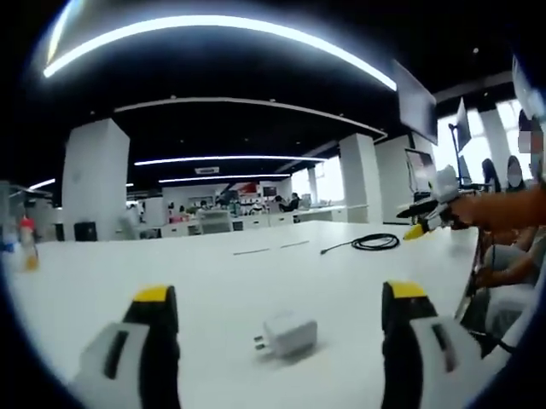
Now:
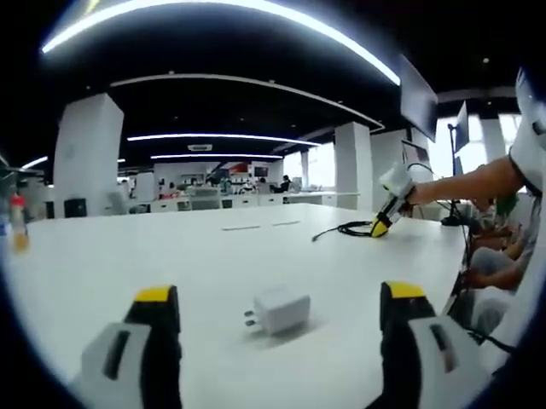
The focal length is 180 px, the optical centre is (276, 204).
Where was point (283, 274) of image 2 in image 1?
[293, 296]
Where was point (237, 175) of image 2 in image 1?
[246, 196]
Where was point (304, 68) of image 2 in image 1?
[303, 84]
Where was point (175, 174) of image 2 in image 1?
[184, 197]
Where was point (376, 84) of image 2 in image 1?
[374, 93]
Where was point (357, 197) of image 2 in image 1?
[366, 209]
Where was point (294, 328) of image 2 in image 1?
[303, 350]
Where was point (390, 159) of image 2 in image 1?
[395, 168]
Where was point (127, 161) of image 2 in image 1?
[135, 185]
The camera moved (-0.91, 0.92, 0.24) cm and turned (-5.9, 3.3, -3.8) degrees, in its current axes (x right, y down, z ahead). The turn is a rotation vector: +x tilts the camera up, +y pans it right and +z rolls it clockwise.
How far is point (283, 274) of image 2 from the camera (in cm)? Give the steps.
Same point in image 1: (293, 296)
Lens distortion: too large to triangulate
Estimated depth ~ 28.1 cm
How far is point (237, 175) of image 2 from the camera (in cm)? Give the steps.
Same point in image 1: (246, 196)
Lens distortion: small
Corrected for the turn = (246, 196) rotated by (5.9, -3.3, 3.8) degrees = (236, 175)
Disparity in x = 236 - 237 = -1 px, too small to triangulate
Estimated depth ~ 608.2 cm
